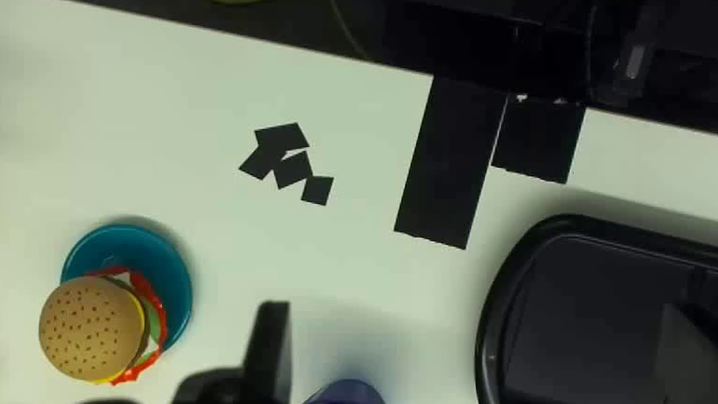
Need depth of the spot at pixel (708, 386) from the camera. Estimated at 13.7 cm.
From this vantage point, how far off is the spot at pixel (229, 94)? The depth is 47.6 cm.
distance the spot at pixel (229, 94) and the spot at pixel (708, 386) approx 39.1 cm
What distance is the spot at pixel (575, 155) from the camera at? Somewhere near 45.5 cm.
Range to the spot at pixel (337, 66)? The depth is 47.0 cm.
